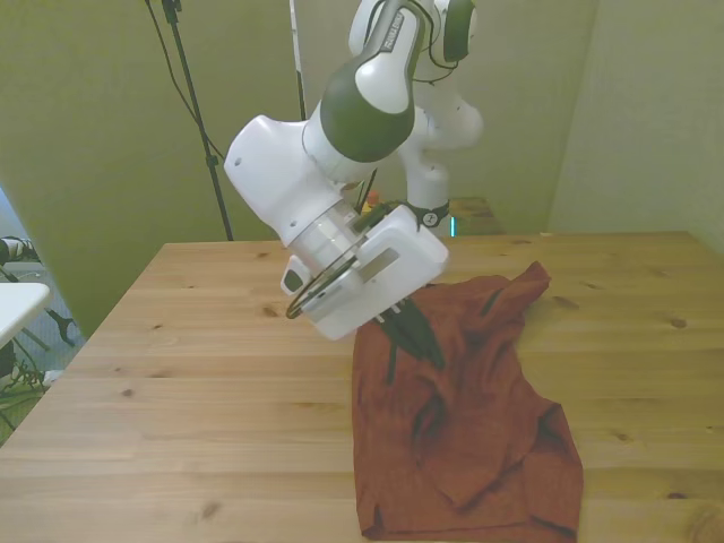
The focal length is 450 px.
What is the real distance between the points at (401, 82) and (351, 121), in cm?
7.5
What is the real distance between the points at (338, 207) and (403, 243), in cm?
8.4
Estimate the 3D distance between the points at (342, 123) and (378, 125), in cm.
3.6
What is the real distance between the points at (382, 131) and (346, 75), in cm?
6.6
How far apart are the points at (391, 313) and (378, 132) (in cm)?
20.0
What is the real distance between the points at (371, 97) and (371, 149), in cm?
4.9
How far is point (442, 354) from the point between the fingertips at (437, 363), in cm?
1.3
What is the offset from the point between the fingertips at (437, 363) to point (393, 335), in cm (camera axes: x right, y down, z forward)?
-5.3, -3.5, -0.6
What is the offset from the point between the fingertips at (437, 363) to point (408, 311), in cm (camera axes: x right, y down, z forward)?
-3.7, -6.5, -2.6
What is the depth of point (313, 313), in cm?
55.9
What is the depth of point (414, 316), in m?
0.515
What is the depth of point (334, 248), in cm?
47.2
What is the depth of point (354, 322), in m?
0.539
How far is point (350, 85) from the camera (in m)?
0.435
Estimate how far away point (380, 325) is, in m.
0.530
